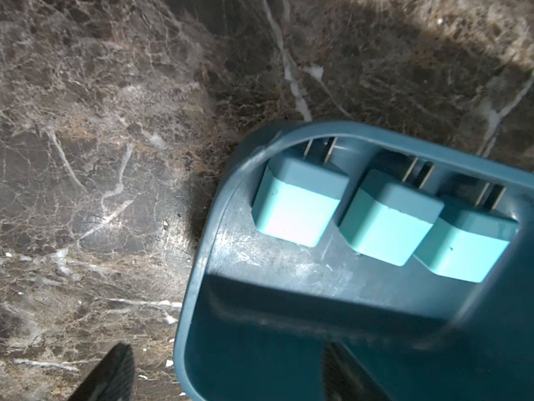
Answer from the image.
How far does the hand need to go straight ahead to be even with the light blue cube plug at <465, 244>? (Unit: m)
0.078 m.
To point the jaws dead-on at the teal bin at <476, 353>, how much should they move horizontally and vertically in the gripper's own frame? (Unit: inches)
7.4 in to the right, then 4.5 in down.
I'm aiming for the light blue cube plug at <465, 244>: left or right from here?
Right.
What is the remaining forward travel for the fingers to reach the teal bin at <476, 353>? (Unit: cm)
8.2 cm.
